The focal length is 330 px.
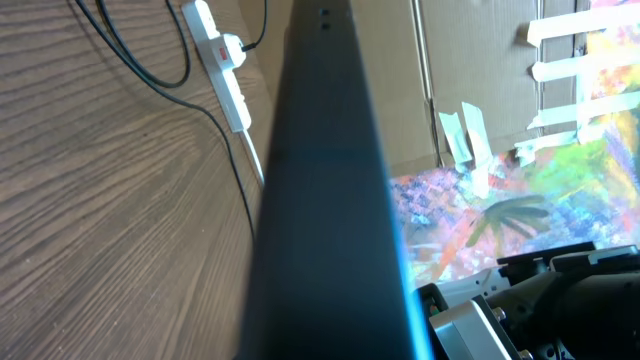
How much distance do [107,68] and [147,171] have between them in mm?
97

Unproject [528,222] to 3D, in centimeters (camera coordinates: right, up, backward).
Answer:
(72.4, -14.7, -112.5)

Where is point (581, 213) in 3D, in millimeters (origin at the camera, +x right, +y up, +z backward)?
(900, -114, -1110)

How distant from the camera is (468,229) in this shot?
1137mm

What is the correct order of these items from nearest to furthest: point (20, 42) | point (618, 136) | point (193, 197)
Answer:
point (20, 42), point (193, 197), point (618, 136)

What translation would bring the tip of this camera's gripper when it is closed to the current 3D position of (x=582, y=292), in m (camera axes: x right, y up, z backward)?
(0.155, -0.032, -0.093)

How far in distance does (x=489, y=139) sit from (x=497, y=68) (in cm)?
20.8

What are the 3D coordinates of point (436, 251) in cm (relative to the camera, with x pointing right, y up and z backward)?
(42.0, -25.8, -117.8)

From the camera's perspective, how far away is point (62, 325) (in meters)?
0.193

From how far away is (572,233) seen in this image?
45.03 inches

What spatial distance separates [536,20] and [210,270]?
994 millimetres

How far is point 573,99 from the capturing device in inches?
37.05

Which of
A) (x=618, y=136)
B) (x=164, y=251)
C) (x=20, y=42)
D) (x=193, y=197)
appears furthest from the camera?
(x=618, y=136)

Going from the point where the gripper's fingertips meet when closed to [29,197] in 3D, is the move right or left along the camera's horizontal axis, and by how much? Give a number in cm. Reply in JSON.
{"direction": "left", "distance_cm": 17.4}

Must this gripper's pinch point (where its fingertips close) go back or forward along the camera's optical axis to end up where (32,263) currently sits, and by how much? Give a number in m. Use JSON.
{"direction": "forward", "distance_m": 0.090}

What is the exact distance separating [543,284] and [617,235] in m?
1.286

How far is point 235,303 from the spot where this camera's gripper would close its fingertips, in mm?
361

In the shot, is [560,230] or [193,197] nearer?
[193,197]

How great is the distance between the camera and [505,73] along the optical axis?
905 millimetres

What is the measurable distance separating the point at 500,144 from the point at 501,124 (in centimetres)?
6.4

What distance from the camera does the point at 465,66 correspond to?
0.897 metres

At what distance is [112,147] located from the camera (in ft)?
0.883

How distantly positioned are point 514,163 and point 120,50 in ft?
3.583

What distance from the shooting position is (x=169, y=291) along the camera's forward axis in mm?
295

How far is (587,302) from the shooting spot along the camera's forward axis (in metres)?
0.182

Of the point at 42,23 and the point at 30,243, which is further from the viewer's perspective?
the point at 42,23

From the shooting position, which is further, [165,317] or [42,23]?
[165,317]
